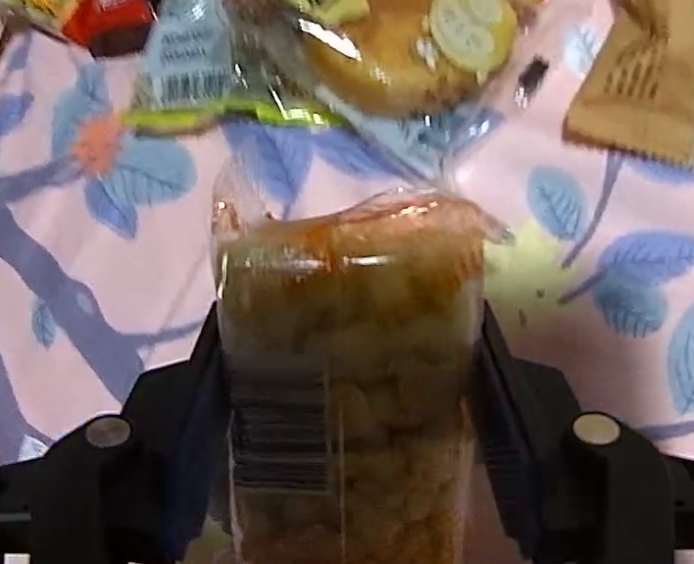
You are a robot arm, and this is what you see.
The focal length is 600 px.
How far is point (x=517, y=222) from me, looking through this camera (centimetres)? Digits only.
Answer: 15.2
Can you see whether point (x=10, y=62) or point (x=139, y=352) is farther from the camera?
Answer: point (x=10, y=62)
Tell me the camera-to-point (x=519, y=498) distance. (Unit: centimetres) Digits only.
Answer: 7.8
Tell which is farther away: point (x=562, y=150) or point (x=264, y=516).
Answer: point (x=562, y=150)
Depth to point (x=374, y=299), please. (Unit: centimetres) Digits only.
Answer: 10.0
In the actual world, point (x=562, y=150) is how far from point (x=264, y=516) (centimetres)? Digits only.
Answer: 11.6
